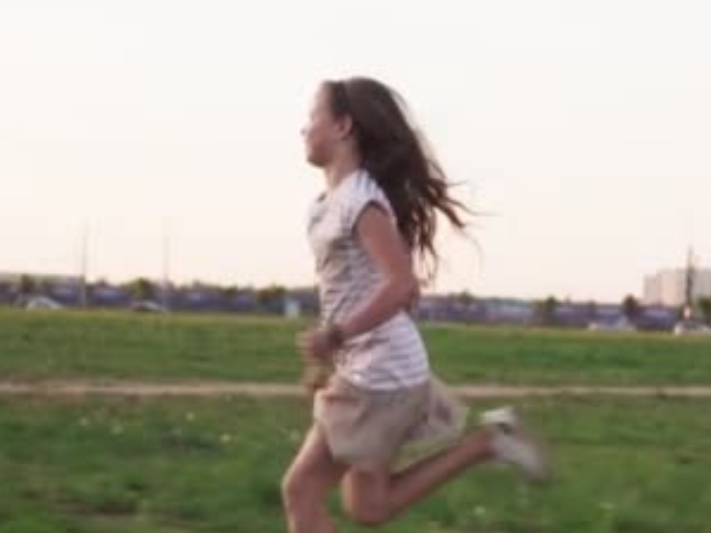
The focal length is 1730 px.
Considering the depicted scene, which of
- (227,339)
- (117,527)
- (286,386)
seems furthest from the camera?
(227,339)

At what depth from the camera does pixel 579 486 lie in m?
9.50

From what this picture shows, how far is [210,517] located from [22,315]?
55.3m

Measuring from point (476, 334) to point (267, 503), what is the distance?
46.6 m

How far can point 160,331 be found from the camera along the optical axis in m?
44.4

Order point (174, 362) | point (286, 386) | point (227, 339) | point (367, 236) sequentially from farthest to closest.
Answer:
point (227, 339) → point (174, 362) → point (286, 386) → point (367, 236)

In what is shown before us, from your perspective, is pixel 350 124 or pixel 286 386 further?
pixel 286 386

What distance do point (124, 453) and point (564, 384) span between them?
13.4 m

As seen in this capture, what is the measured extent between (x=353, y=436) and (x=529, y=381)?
1913cm

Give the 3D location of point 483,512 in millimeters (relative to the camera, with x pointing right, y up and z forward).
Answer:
(619, -1188, 8322)

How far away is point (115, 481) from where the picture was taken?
9371 mm

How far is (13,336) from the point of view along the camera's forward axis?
36.0 m

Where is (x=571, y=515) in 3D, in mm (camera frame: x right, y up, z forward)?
(1040, -1195, 8268)

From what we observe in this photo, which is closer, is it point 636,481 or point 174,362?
point 636,481

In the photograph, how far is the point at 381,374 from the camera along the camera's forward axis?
5074mm

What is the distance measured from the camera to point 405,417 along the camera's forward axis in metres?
5.11

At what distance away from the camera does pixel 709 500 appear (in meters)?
8.91

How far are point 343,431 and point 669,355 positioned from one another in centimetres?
3495

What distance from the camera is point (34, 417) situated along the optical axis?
45.2ft

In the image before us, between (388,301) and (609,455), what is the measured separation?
7.17 metres

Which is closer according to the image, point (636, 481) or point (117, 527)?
point (117, 527)

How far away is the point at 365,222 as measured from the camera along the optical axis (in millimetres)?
5047

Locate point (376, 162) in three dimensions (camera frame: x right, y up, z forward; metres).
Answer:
(0.06, 0.31, 5.23)
